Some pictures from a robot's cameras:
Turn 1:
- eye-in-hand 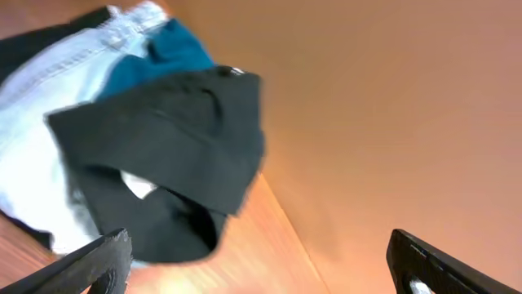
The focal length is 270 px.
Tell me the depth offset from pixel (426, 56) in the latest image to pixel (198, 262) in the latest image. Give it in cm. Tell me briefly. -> Pixel (198, 262) in the latest image is 16.3 centimeters farther back.
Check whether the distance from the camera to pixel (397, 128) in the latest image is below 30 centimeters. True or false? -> false
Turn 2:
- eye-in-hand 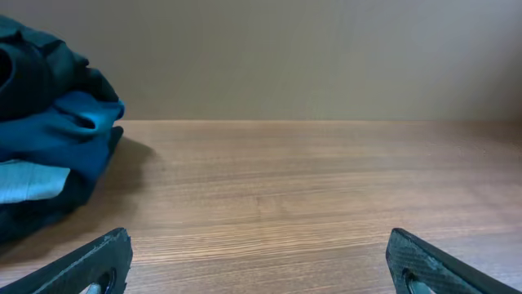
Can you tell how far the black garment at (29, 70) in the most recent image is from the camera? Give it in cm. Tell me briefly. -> Maybe 26.2 centimeters.
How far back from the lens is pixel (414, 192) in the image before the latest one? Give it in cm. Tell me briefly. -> 45.0 centimeters or so.
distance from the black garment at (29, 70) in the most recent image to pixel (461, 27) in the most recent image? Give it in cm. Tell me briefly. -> Just about 78.6 centimeters.
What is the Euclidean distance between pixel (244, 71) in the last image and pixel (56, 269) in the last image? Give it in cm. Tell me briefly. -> Best guess: 53.8 centimeters.
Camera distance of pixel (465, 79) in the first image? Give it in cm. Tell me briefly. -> Maybe 30.9 centimeters.
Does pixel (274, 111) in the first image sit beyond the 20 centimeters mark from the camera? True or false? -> true
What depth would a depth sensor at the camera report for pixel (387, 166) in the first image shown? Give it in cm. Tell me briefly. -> Its depth is about 44.5 centimeters.
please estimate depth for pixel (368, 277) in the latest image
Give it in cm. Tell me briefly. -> 28.6 centimeters.
